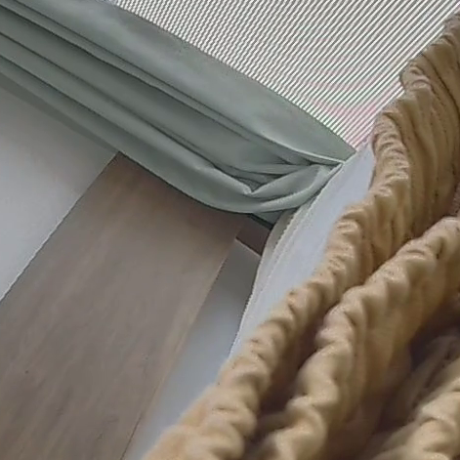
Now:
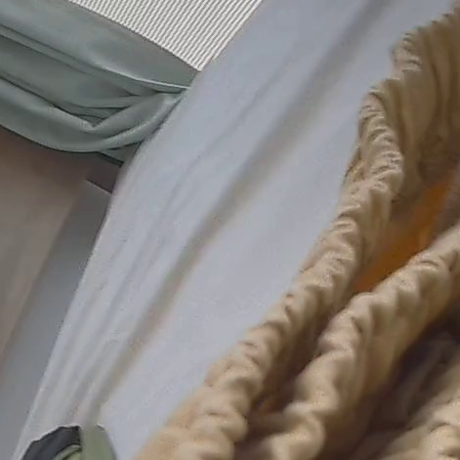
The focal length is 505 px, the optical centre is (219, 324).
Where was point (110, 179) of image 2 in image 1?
[260, 240]
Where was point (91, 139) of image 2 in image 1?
[247, 201]
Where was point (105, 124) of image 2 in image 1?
[263, 189]
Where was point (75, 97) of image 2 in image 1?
[235, 160]
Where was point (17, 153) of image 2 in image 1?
[175, 207]
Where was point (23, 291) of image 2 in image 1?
[179, 338]
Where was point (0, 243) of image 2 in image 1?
[159, 291]
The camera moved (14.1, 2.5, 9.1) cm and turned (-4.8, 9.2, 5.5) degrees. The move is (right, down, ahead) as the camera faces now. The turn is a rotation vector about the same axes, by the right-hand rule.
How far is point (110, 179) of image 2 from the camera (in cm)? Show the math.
In image 1: (260, 240)
Lens distortion: small
With the camera's turn undone = (260, 240) rotated by (4.8, -9.2, -5.5) degrees = (168, 196)
Disparity in x = 168 - 110 = 58 px
Pixels from centre = 168 - 219 = -51 px
Depth = (focal length · move right - pixels from centre · move ahead) / disparity = (505 · 14.1 - (-51) · 9.1) / 58 = (7120.5 - (-464.1)) / 58 = 7584.6 / 58 = 130.8 cm
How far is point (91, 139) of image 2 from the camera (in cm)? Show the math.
In image 1: (247, 201)
Lens distortion: too large to triangulate
Estimated depth ≈ 112.8 cm
